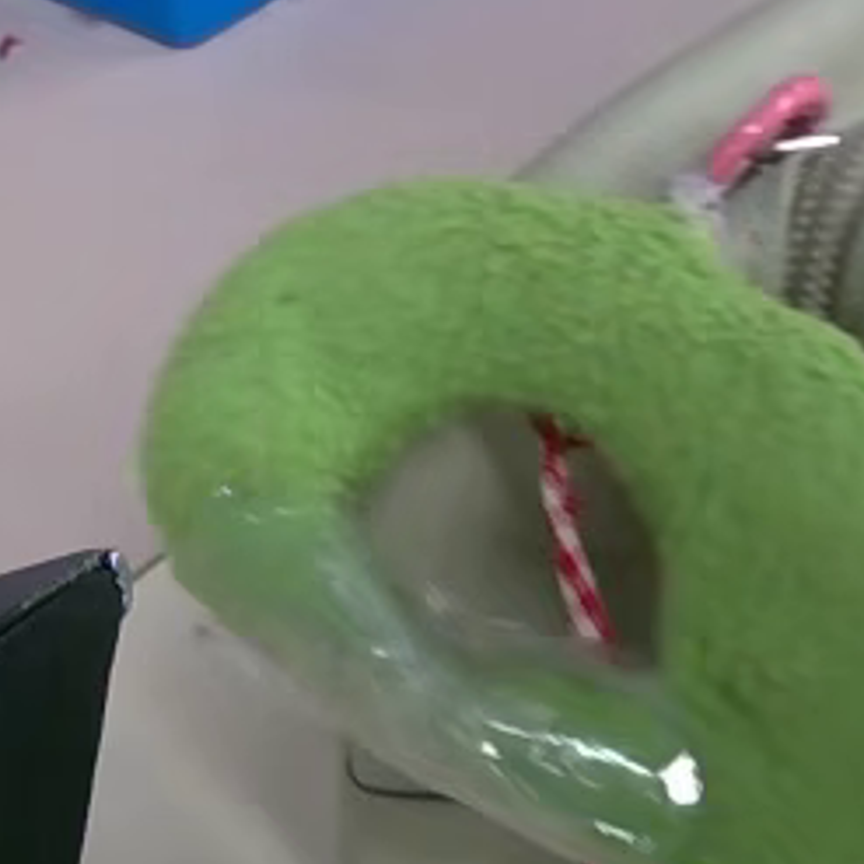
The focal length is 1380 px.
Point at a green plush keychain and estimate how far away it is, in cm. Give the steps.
Location: (757, 771)
Edge pixels: (419, 775), (763, 295)
Apparent size = √((763 − 419)² + (775 − 295)²) = 591 px
Real size ≈ 4.9 cm
Distance from the camera = focal length × real size / apparent size = 1380 × 4.9 / 591 = 11.4 cm
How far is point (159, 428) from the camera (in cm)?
12.2
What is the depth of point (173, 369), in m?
0.123
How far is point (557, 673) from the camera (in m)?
0.118
